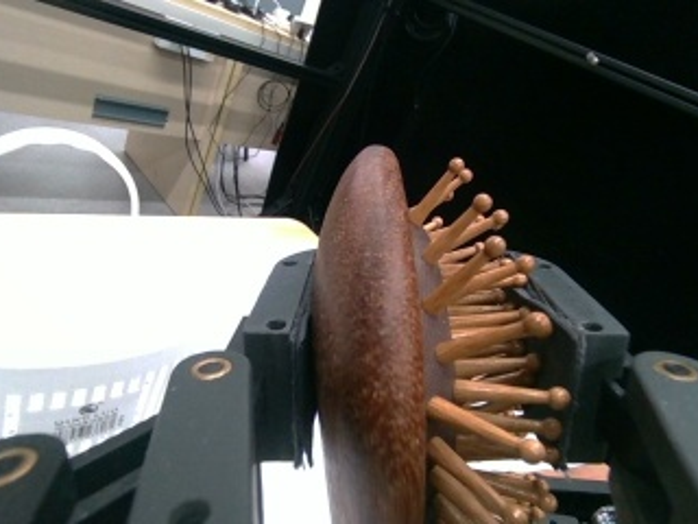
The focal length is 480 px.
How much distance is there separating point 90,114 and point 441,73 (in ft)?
3.38

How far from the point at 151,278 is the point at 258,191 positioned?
5.479ft

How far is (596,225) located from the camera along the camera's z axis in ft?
3.68

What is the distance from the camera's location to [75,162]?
179.0 cm

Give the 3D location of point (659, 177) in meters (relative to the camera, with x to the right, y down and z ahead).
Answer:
(0.678, -0.183, 1.004)

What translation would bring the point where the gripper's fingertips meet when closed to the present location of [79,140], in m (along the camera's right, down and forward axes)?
(-0.158, -0.073, 0.144)

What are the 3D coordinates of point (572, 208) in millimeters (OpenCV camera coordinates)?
(558, -133, 1159)

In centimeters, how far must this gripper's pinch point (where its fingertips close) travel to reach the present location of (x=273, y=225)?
53.7

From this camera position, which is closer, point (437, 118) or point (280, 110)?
point (437, 118)

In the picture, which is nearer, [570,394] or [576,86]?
[570,394]

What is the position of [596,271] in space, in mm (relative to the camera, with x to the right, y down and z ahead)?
(604, 24, 1132)

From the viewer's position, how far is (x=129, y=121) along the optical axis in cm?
144.4

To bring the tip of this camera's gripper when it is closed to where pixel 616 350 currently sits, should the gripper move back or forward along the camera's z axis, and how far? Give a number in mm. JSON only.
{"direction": "back", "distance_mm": 38}

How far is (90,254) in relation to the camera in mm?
298

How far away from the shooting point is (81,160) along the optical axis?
71.66 inches

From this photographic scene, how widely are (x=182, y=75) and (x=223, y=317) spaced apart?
1236 mm

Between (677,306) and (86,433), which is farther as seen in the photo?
(677,306)

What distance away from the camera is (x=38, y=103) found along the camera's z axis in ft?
4.19

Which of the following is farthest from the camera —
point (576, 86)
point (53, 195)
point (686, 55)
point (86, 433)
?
point (53, 195)

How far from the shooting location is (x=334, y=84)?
139.8 cm

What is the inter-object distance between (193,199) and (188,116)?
0.32m

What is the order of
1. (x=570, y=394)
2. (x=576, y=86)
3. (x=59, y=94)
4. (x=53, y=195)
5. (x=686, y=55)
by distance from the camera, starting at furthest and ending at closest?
1. (x=53, y=195)
2. (x=59, y=94)
3. (x=576, y=86)
4. (x=686, y=55)
5. (x=570, y=394)

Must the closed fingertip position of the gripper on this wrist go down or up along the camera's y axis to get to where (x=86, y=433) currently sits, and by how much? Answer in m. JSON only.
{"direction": "down", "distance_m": 0.078}

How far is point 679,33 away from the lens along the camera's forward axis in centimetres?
95.5

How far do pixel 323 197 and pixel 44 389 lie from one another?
4.586 feet

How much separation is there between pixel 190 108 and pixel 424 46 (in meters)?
0.75

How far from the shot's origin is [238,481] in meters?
0.05
